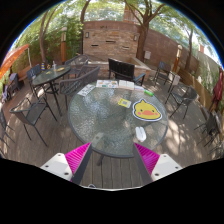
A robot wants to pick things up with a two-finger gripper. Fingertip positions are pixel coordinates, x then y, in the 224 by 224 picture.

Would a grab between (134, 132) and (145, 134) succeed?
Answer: Yes

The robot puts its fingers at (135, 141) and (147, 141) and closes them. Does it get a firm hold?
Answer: No

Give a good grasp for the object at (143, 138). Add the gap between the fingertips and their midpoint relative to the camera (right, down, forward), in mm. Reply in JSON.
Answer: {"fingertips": [[133, 136], [146, 133]], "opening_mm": 83, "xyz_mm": [162, 136, 475]}

